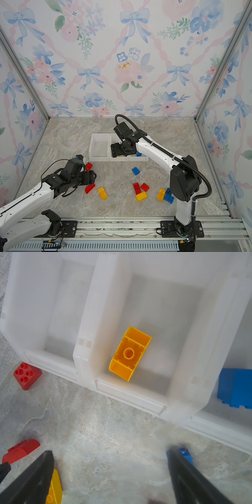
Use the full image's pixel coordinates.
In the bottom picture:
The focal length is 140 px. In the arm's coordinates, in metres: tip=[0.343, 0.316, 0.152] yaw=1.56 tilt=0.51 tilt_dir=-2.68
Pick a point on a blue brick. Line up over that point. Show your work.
Blue brick: at (243, 387)
Spot straight below the gripper: (131, 410)
Gap right in the picture ≈ 0.129 m
Gap up in the picture ≈ 0.039 m
Picture right, in the arm's axes = (cos(yaw), sin(yaw)) = (cos(1.56), sin(1.56)) = (0.011, 1.000)
Picture up, in the arm's axes = (-sin(yaw), cos(yaw)) = (-1.000, 0.011)
Move = gap right × picture right + gap up × picture up = 0.129 × (0.011, 1.000) + 0.039 × (-1.000, 0.011) = (-0.038, 0.129) m
New position = tip + move = (0.343, 0.316) + (-0.038, 0.129) = (0.305, 0.445) m
Distance to move = √((-0.038)² + 0.129²) = 0.134 m
Lined up to begin with (within 0.02 m)? 0.134 ≥ 0.02, so no
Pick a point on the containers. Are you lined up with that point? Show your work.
Containers: at (86, 343)
Spot straight below the gripper: (131, 410)
Gap right in the picture ≈ -0.040 m
Gap up in the picture ≈ 0.085 m
Picture right, in the arm's axes = (cos(yaw), sin(yaw)) = (cos(1.56), sin(1.56)) = (0.011, 1.000)
Picture up, in the arm's axes = (-sin(yaw), cos(yaw)) = (-1.000, 0.011)
Move = gap right × picture right + gap up × picture up = -0.040 × (0.011, 1.000) + 0.085 × (-1.000, 0.011) = (-0.085, -0.039) m
New position = tip + move = (0.343, 0.316) + (-0.085, -0.039) = (0.258, 0.277) m
Distance to move = √((-0.085)² + (-0.039)²) = 0.094 m
Lined up (within 0.02 m)? 0.094 ≥ 0.02, so no
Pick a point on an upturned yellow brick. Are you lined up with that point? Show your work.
Upturned yellow brick: at (129, 353)
Spot straight below the gripper: (131, 410)
Gap right in the picture ≈ 0.002 m
Gap up in the picture ≈ 0.078 m
Picture right, in the arm's axes = (cos(yaw), sin(yaw)) = (cos(1.56), sin(1.56)) = (0.011, 1.000)
Picture up, in the arm's axes = (-sin(yaw), cos(yaw)) = (-1.000, 0.011)
Move = gap right × picture right + gap up × picture up = 0.002 × (0.011, 1.000) + 0.078 × (-1.000, 0.011) = (-0.078, 0.003) m
New position = tip + move = (0.343, 0.316) + (-0.078, 0.003) = (0.265, 0.319) m
Distance to move = √((-0.078)² + 0.003²) = 0.078 m
Lined up (within 0.02 m)? 0.078 ≥ 0.02, so no
